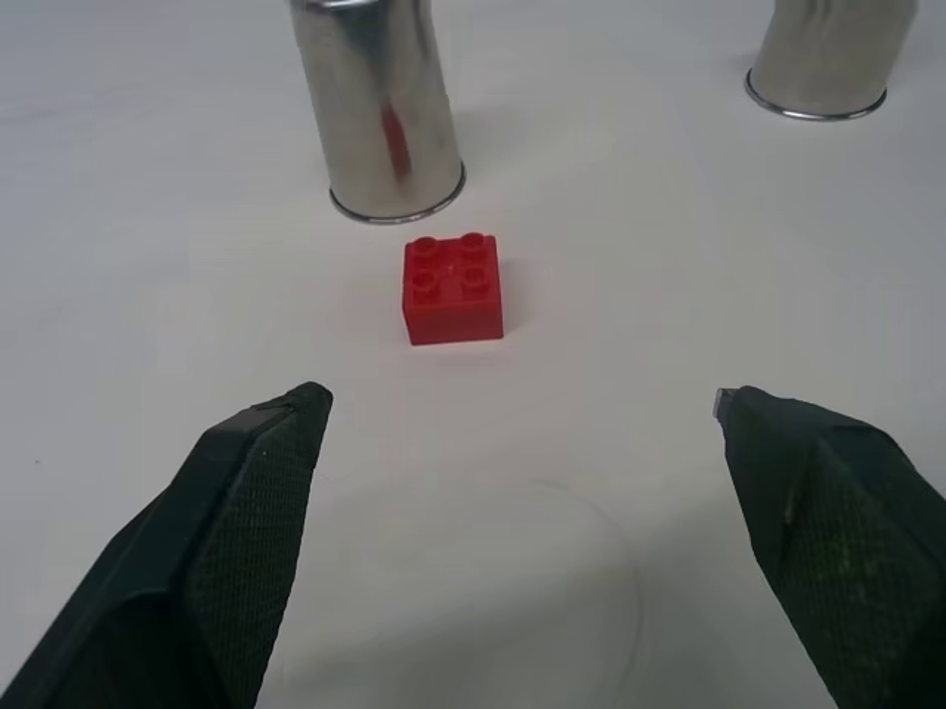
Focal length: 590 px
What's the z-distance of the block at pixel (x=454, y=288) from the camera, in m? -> Approximately 0.183m
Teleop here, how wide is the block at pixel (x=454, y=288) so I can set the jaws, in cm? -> Approximately 3.1cm
